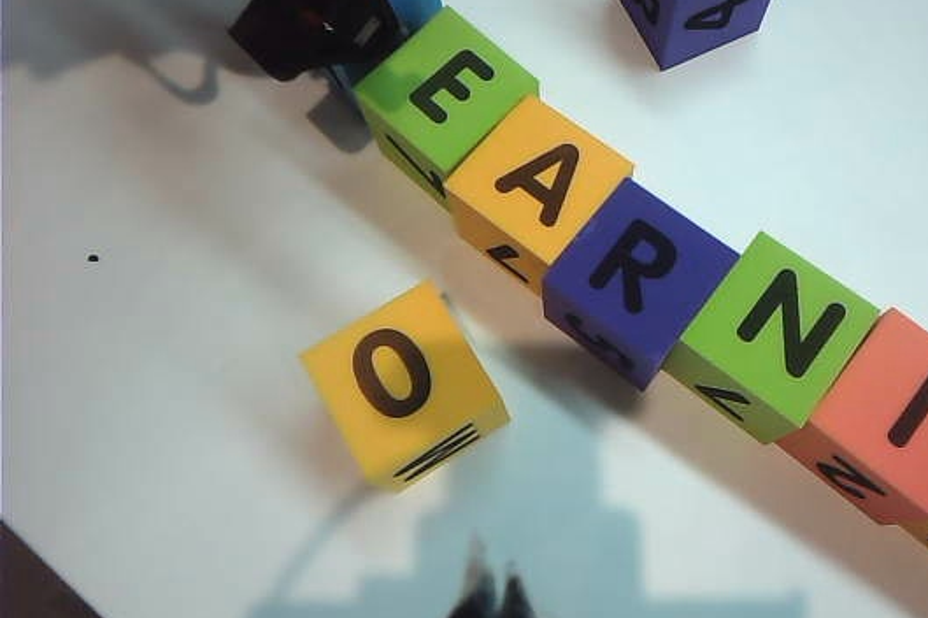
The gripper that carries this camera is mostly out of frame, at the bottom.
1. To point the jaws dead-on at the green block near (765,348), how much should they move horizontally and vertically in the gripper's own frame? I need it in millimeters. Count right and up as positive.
[65, -60]
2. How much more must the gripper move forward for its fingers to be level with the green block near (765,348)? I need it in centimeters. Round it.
13
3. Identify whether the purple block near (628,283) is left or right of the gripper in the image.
right
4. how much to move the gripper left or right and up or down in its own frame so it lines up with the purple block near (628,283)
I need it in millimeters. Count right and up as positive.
[24, -48]
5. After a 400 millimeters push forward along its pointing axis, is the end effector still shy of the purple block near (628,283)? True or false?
False.
